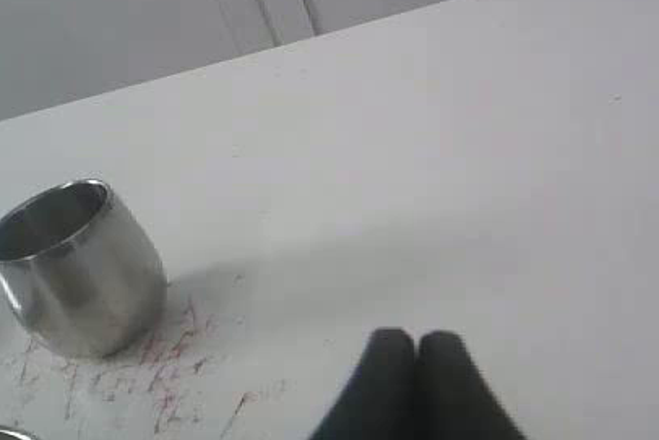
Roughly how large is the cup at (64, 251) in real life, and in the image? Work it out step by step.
Actual size ≈ 9.6 cm
Edges: (29, 198), (127, 345)
Size in the image = sqrt((127 - 29)^2 + (345 - 198)^2) = 177 px
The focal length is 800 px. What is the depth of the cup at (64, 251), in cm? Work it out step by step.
Distance from the camera = focal length * actual size / size in the image = 800 * 9.6 / 177 = 43.4 cm
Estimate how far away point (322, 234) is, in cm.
49.1
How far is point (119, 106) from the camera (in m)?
0.763
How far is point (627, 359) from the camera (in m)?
0.348
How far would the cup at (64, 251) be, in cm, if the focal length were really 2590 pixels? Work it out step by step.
Distance from the camera = focal length * actual size / size in the image = 2590 * 9.6 / 177 = 140.5 cm
